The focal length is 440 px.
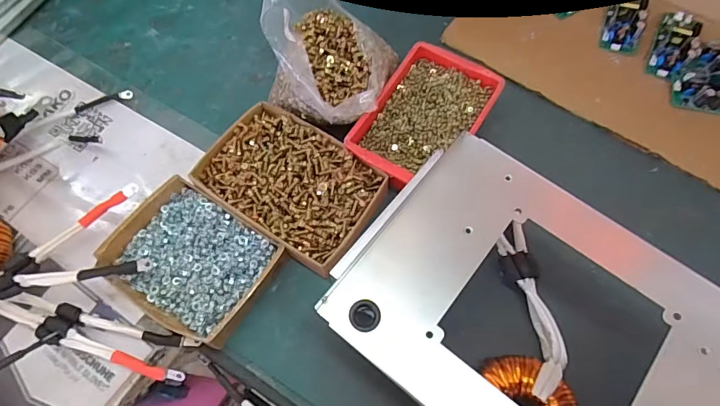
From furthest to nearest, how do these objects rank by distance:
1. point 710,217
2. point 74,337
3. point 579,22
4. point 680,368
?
point 579,22
point 710,217
point 74,337
point 680,368

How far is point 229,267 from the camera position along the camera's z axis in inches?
20.50

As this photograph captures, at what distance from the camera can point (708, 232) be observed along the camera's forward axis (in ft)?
1.85

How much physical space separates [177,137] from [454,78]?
38.9cm

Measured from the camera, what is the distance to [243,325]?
50.2 centimetres

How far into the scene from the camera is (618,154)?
1.954 ft

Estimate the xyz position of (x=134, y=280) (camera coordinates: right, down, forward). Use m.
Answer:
(-0.261, 0.090, 0.508)

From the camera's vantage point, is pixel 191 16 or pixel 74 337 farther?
pixel 191 16

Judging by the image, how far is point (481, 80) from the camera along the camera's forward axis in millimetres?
585

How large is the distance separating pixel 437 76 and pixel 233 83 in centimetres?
29.8

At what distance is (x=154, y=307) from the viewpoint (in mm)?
501

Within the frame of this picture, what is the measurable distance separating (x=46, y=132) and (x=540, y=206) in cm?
65.0

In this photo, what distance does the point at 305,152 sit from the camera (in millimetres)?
552

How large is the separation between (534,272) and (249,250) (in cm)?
33.3

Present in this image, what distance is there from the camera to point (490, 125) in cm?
62.1

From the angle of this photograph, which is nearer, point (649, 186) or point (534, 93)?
point (649, 186)

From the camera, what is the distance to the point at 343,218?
1.678 ft

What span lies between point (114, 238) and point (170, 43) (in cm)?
33.6

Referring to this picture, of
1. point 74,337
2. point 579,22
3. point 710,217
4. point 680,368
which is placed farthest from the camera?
point 579,22

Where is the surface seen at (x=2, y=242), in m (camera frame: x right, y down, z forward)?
(-0.427, 0.047, 0.524)

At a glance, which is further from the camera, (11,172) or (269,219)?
(11,172)

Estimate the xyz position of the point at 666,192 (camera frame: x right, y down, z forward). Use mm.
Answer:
(390, -13, 558)

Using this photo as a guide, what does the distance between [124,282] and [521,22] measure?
67.5cm
